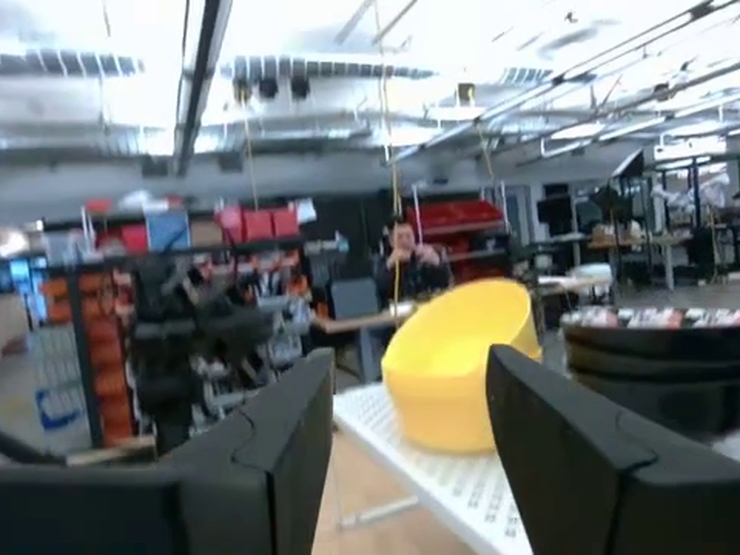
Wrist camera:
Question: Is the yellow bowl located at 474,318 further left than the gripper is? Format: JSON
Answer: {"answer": false}

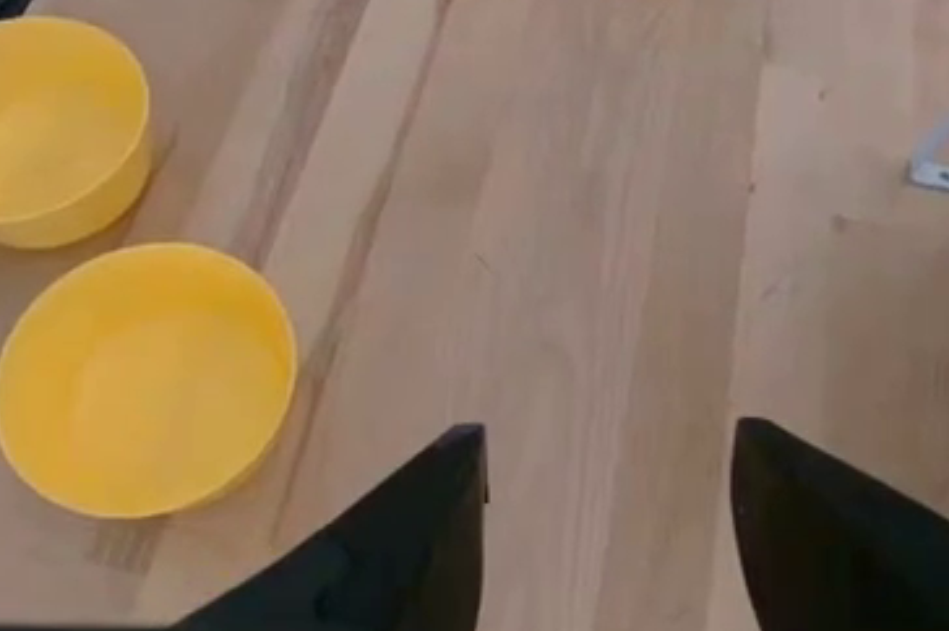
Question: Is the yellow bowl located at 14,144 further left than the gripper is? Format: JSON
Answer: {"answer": true}

